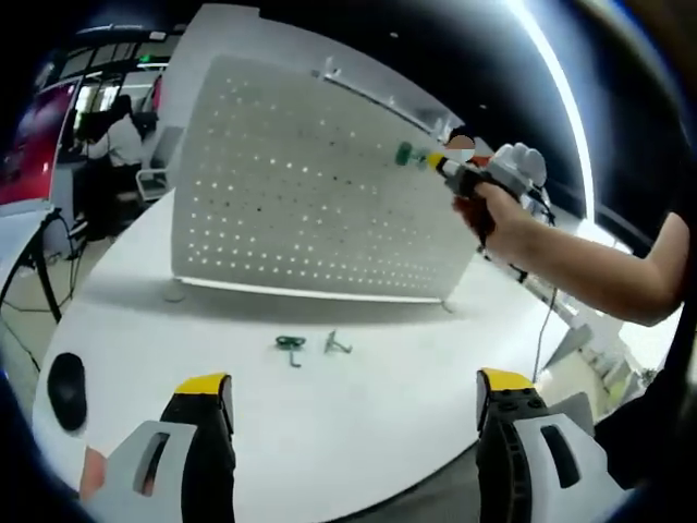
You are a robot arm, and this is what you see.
> Work out which of pixel <327, 429> and pixel <357, 286> is closer to the camera.
pixel <327, 429>
> How far from the camera would you say pixel <261, 286> is? Use inches. Roughly is fine.
16
> Now find how far pixel <357, 286> is from pixel <327, 429>. Use inches. Roughly is fine.
12
